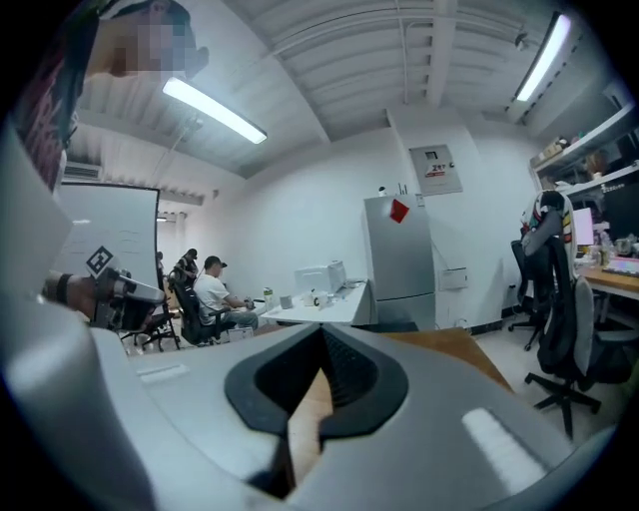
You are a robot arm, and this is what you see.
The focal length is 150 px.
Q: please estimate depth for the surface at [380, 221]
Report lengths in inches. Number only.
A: 46
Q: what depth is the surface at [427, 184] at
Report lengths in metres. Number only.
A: 1.34
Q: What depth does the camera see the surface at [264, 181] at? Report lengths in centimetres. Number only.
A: 246
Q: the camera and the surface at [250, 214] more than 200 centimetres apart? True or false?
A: true
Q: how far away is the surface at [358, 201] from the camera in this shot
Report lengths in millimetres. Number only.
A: 1819
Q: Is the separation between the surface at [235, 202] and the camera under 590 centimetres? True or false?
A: true
